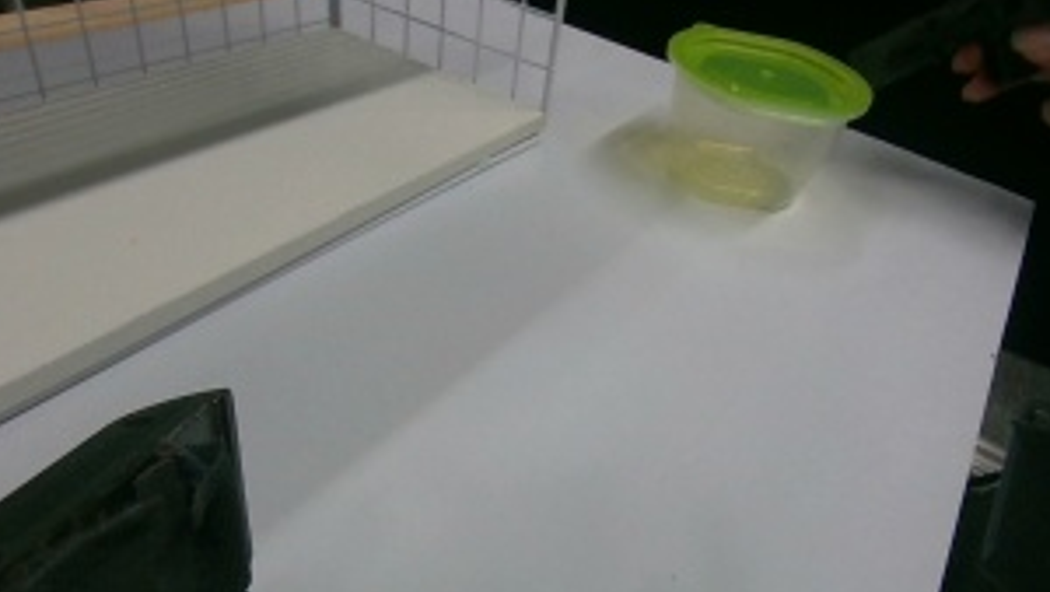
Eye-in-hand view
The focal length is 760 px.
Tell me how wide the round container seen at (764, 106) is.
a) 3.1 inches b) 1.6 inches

a) 3.1 inches

